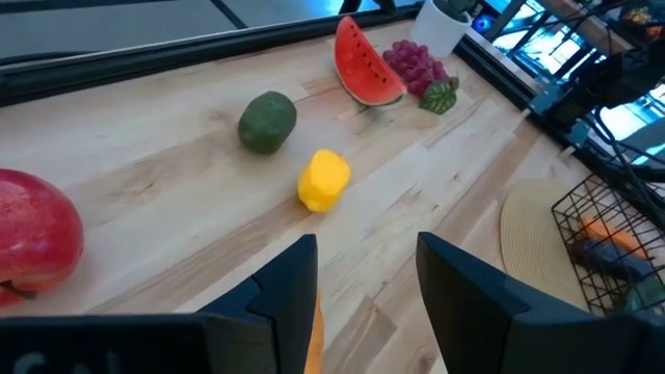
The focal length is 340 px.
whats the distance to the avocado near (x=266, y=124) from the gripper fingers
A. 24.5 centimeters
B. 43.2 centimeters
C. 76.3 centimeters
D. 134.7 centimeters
A.
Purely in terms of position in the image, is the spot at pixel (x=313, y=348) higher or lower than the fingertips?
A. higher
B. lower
B.
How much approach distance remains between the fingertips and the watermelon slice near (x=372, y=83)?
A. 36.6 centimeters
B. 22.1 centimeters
A.
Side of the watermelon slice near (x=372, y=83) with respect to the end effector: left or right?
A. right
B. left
A.
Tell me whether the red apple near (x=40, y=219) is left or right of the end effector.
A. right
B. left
B.
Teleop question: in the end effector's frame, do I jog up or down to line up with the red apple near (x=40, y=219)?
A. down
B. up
A.
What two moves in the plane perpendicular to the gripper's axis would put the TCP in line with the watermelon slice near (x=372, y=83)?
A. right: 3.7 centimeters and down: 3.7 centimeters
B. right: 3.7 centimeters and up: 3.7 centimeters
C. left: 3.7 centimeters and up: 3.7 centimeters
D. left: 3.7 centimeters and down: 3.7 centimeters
B.
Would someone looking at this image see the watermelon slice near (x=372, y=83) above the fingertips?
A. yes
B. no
A.
